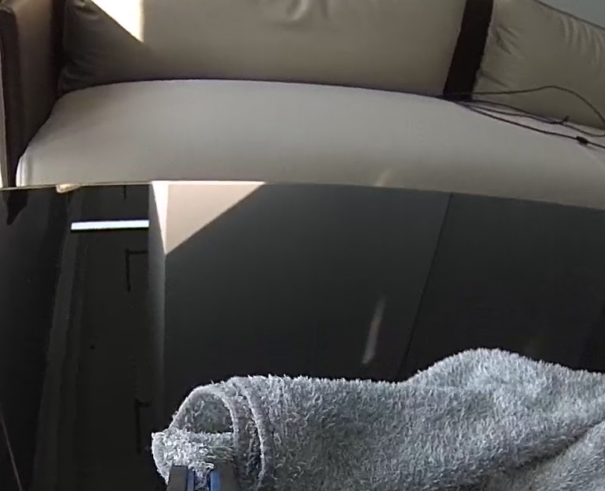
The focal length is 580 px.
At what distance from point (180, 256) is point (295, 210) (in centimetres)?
11.8

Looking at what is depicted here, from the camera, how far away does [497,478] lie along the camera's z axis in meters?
0.185

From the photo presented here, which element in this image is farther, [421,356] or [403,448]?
[421,356]

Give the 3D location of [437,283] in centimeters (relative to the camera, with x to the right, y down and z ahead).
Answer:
(8.9, 2.3, 37.3)

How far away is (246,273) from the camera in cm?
35.1

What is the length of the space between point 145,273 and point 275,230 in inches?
4.35

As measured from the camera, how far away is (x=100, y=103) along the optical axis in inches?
35.69

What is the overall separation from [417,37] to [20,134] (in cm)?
95.4

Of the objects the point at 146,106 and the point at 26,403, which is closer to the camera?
the point at 26,403

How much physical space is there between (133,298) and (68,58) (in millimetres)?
1016

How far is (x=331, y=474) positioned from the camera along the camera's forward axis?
16.9 centimetres

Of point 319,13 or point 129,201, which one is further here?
point 319,13

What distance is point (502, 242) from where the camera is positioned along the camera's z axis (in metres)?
0.456

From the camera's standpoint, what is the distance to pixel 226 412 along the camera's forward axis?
0.164 meters

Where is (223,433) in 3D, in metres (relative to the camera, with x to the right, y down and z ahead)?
(-0.022, 0.053, 0.157)

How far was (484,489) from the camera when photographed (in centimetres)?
18.3

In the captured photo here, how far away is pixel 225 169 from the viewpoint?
29.71 inches

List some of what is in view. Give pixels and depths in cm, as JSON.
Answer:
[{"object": "cream sofa", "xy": [271, 127], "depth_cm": 85.1}, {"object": "grey towel", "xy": [426, 437], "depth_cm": 18.7}, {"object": "glossy black tabletop", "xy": [309, 282], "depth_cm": 35.0}]
